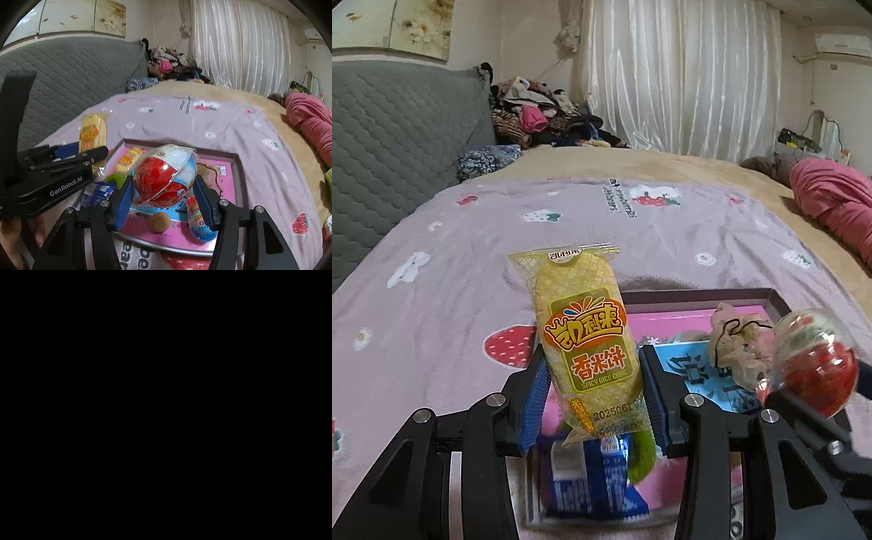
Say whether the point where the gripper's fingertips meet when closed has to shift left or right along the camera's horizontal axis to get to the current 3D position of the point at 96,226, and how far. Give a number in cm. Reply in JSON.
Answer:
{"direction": "left", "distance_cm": 3.7}

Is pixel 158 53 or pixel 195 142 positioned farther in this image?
pixel 158 53

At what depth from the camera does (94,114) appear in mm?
169

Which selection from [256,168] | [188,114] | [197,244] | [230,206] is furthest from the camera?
[188,114]

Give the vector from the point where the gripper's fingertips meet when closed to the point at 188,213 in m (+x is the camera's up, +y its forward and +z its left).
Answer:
(-0.067, 0.044, -0.035)

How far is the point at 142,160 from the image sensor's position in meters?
0.103

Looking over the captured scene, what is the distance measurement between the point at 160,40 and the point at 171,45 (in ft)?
0.835

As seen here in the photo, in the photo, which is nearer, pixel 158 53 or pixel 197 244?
pixel 197 244

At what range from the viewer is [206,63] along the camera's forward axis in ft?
6.010

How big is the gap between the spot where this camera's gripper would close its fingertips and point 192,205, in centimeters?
8.0

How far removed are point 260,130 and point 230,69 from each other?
2038 millimetres

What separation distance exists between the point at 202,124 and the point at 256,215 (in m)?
0.410

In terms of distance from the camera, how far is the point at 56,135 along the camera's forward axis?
1.320 feet

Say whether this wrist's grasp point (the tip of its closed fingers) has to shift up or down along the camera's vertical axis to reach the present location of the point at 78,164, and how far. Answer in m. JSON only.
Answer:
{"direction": "up", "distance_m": 0.020}

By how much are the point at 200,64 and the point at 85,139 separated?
7.760 ft

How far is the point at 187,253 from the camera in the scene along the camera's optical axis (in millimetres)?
124

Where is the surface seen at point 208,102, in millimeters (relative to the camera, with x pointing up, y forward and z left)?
(243, 661, -245)

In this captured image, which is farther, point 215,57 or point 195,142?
point 215,57

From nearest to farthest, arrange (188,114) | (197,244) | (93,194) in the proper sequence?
(197,244) < (93,194) < (188,114)

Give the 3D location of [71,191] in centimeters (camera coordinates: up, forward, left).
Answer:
(-3.7, 7.7, 7.5)

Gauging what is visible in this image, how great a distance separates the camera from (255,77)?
1.721 meters

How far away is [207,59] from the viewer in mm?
1791

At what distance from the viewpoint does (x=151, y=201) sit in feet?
0.284

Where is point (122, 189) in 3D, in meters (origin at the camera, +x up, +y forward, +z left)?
(-0.033, 0.087, 0.031)

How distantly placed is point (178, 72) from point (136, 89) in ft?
2.583

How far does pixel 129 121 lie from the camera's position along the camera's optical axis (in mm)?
468

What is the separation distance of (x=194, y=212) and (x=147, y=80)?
124.8 cm
